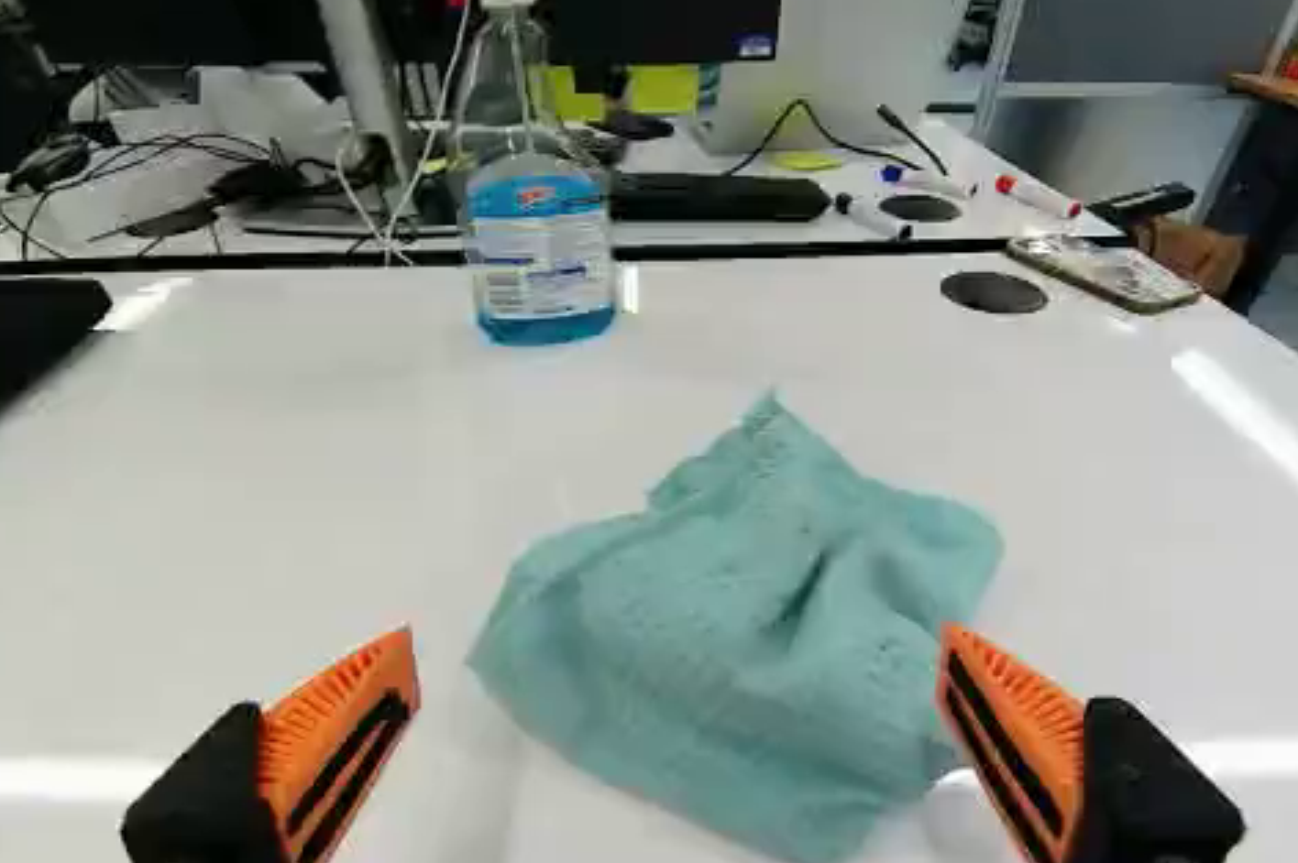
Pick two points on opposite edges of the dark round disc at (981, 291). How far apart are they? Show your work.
Real size: about 9.2 cm
Edge pixels: (941, 286), (1050, 300)
Size in pixels = sqrt((1050 - 941)^2 + (300 - 286)^2) = 110 px
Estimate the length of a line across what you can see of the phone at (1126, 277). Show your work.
Real size: about 16.0 cm
Edge pixels: (1031, 236), (1188, 304)
Size in pixels = sqrt((1188 - 1031)^2 + (304 - 236)^2) = 171 px
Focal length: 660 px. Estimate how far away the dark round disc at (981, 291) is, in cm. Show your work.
Depth = focal length * real size / size in pixels = 660 * 9.2 / 110 = 55.2 cm
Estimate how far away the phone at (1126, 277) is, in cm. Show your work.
Depth = focal length * real size / size in pixels = 660 * 16.0 / 171 = 61.8 cm
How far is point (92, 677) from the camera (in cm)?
26.7
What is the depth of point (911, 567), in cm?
28.5
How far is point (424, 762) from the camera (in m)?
0.24
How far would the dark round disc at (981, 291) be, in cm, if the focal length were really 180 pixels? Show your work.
Depth = focal length * real size / size in pixels = 180 * 9.2 / 110 = 15.1 cm
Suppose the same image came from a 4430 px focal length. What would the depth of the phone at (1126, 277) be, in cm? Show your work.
Depth = focal length * real size / size in pixels = 4430 * 16.0 / 171 = 414.5 cm
